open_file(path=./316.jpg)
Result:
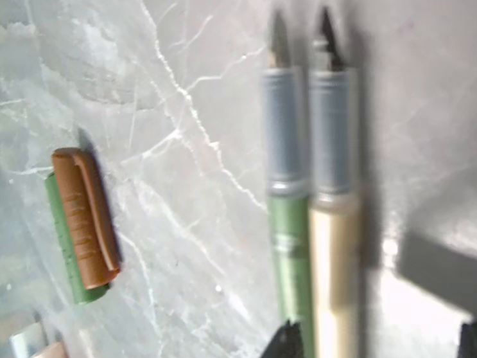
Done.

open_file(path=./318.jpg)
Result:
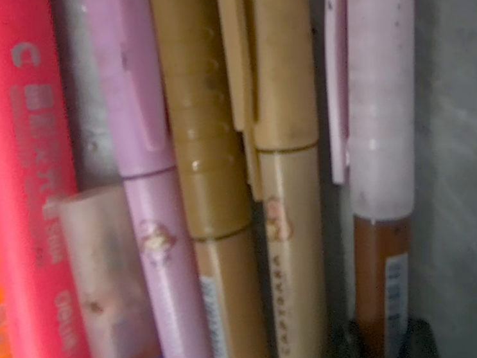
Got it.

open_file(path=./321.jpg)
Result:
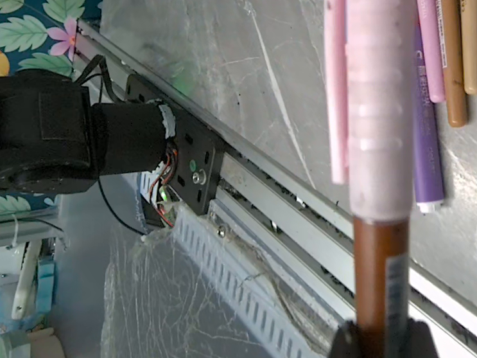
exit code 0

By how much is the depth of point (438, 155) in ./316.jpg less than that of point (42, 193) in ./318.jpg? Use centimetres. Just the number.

2.1

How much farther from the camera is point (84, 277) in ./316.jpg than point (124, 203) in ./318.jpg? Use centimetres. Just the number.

12.4

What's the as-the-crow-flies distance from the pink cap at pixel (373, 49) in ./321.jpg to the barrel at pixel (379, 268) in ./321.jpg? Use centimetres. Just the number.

3.9

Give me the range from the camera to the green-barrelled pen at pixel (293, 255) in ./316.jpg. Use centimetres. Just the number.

12.0

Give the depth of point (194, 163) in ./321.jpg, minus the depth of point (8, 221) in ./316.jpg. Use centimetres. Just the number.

8.0

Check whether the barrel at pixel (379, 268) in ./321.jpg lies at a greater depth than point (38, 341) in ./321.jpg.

no

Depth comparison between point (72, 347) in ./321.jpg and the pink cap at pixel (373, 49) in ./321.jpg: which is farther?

point (72, 347) in ./321.jpg

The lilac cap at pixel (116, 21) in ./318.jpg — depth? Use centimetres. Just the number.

9.0

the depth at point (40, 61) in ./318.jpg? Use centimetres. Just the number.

10.6

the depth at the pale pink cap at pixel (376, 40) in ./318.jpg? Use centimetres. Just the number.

7.4

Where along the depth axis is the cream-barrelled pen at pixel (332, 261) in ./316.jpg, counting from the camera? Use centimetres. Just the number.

11.0

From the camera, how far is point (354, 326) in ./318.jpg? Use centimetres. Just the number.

9.1

